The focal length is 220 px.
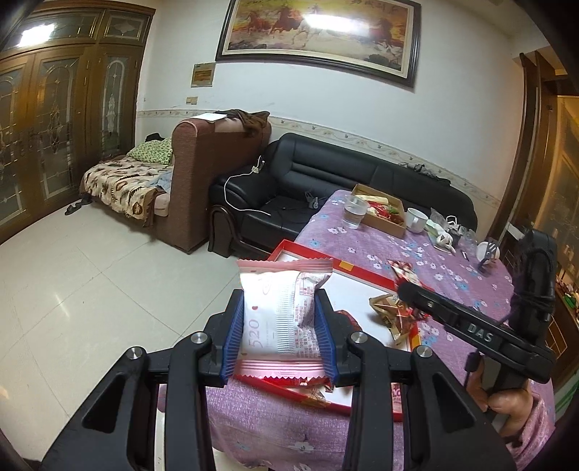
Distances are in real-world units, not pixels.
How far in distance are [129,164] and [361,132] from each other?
229.8 cm

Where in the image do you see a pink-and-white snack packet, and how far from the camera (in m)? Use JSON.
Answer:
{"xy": [280, 308], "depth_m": 0.107}

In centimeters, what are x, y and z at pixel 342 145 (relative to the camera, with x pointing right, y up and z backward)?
(56.1, 79.9, -178.2)

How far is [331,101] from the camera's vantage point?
1638 mm

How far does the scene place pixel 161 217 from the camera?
1.461 metres

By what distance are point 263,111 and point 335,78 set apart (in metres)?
0.718

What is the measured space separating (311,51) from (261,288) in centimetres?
216.1

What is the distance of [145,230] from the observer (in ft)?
5.458

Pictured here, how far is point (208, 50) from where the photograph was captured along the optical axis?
5.657ft

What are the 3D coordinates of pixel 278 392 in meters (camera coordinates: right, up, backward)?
(0.001, -0.159, -0.190)

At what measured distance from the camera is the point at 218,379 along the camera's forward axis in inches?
2.40

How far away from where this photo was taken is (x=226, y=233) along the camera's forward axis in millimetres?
1512

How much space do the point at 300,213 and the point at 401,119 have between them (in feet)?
3.981

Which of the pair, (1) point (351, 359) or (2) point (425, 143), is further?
(2) point (425, 143)

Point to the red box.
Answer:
(315, 254)

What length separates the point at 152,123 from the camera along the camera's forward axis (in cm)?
236.8

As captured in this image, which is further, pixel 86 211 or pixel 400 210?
pixel 86 211

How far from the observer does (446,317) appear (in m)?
0.117

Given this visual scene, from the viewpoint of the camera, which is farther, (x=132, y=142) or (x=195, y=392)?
(x=132, y=142)
